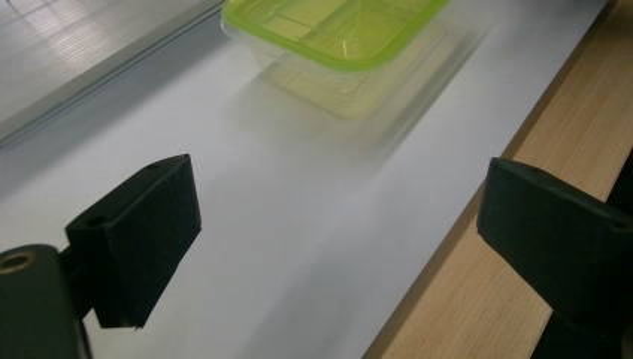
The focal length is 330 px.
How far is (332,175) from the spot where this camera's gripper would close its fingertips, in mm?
69

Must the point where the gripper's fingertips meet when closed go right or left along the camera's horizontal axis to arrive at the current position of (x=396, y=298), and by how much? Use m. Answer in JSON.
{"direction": "right", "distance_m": 0.026}

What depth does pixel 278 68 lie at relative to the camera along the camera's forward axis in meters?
0.233

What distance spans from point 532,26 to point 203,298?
28.4 centimetres

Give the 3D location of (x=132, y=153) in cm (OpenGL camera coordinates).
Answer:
(-11.5, 1.6, -20.1)

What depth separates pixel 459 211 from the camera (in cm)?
16.3

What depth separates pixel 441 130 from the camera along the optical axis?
0.192 meters

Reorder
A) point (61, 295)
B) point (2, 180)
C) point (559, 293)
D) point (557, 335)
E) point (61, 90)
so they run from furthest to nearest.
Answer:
point (61, 90)
point (2, 180)
point (557, 335)
point (559, 293)
point (61, 295)

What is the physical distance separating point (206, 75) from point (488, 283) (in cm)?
22.0

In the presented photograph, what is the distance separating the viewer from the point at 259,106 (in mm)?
214

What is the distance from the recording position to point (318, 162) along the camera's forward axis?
186 millimetres

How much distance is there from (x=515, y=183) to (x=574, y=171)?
138 mm

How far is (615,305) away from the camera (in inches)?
2.57

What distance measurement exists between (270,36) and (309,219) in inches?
3.93

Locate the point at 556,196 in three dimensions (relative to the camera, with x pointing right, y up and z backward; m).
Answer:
(0.054, -0.004, -0.073)

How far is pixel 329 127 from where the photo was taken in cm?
20.0

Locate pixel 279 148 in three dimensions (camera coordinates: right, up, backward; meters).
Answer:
(-0.022, 0.018, -0.194)

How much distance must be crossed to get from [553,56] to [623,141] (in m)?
0.071

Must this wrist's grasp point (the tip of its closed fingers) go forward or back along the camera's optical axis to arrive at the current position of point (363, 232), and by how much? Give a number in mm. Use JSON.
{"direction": "forward", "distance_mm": 50}

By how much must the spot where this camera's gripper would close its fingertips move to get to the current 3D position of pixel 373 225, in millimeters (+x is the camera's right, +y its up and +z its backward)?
(19, -21, -52)

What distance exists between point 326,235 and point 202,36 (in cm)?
20.0

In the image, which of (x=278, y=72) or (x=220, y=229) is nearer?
(x=220, y=229)

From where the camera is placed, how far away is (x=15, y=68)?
232 millimetres

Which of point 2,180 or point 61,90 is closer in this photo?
point 2,180

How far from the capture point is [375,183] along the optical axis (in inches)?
6.93

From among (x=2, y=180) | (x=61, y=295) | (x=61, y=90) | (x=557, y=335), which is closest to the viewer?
(x=61, y=295)
